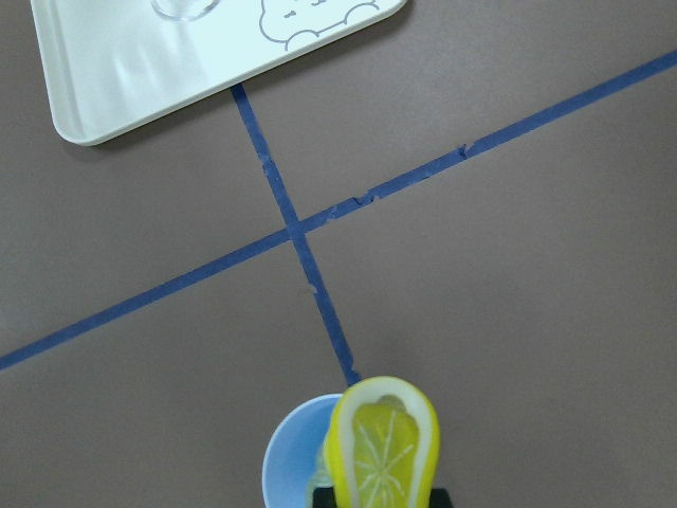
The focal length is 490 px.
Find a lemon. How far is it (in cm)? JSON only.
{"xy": [382, 443], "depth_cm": 14.8}
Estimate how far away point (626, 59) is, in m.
0.330
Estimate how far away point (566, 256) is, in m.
0.310
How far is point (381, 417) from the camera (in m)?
0.154
